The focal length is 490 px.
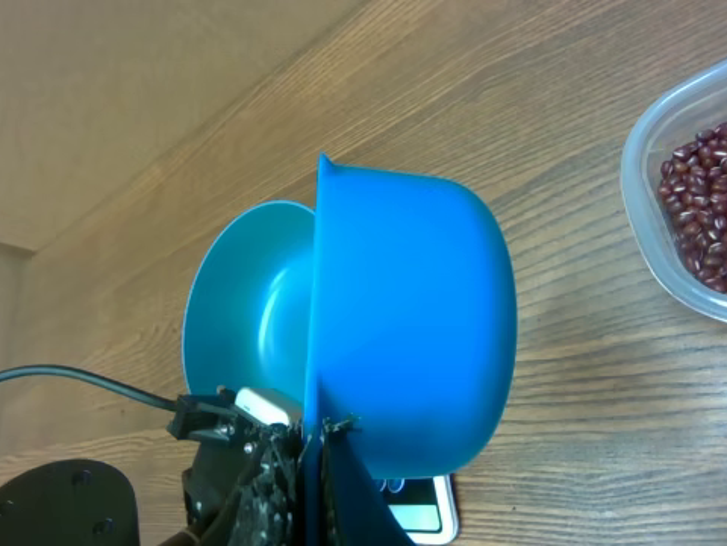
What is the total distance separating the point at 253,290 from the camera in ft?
1.316

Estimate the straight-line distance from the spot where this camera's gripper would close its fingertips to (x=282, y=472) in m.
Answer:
0.025

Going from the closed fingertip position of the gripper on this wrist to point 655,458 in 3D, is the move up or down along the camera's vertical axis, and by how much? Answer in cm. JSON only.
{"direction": "down", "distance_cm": 6.3}

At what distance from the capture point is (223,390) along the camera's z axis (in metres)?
0.254

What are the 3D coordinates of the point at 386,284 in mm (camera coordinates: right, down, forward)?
(4, 2, 95)

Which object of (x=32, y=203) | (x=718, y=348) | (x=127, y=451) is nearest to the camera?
(x=718, y=348)

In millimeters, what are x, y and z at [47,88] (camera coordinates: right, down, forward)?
(-367, -215, 536)

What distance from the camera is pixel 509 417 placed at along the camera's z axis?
0.318 metres

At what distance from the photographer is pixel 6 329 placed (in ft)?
2.845

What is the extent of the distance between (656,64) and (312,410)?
1.095ft

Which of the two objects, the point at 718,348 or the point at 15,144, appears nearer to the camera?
the point at 718,348

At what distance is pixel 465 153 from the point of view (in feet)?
1.252

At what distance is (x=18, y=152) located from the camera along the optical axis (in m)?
0.629

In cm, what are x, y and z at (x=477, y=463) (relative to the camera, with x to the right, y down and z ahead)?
(7.3, 12.2, 32.3)

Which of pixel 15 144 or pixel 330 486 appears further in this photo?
pixel 15 144

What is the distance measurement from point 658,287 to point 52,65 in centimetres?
60.2

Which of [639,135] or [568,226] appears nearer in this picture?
[639,135]

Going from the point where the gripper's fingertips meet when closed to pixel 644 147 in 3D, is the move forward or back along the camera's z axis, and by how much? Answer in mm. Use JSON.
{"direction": "forward", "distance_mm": 149}

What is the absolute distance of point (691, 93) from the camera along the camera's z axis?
0.235m

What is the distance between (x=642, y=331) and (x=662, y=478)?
0.076 meters

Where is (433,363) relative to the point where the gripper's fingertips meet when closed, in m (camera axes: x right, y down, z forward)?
(0.022, -0.017, 0.000)

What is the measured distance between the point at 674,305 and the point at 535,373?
8.4 centimetres

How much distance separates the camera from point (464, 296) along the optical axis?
3.88 inches

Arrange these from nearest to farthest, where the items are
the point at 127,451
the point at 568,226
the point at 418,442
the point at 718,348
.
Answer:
the point at 418,442
the point at 718,348
the point at 568,226
the point at 127,451

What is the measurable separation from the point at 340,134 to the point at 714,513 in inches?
14.96

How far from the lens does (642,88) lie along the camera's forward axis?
31.7 centimetres

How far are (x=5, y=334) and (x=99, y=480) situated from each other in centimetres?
89.5
